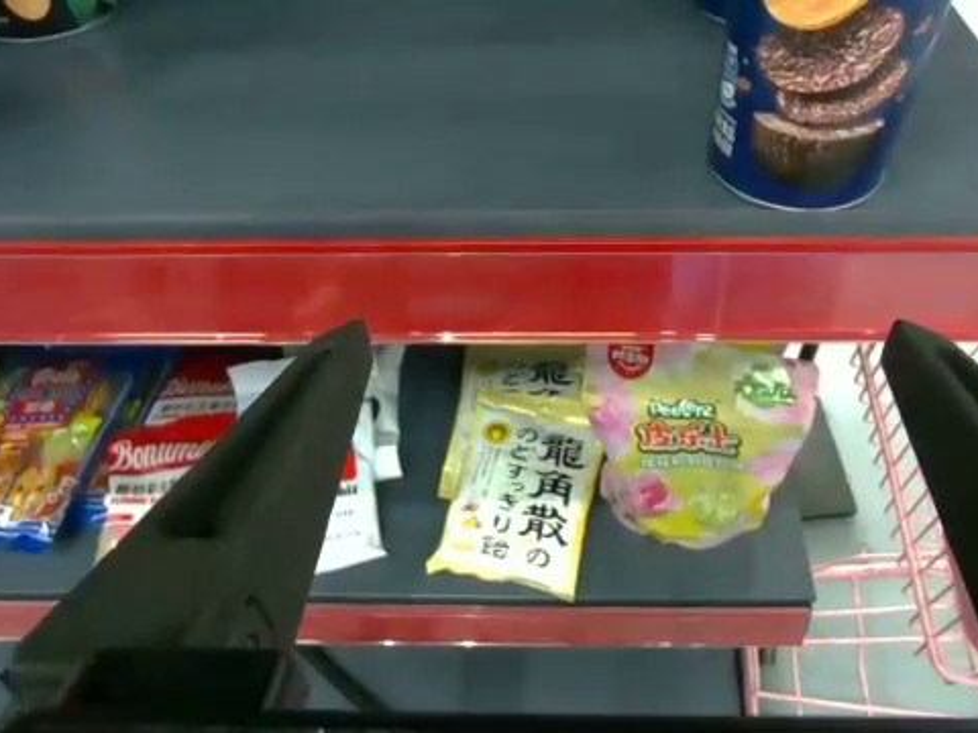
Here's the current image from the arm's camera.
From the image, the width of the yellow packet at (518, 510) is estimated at 4.6 inches.
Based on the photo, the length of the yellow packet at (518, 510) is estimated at 7.1 inches.
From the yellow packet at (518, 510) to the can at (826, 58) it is 18.6 inches.
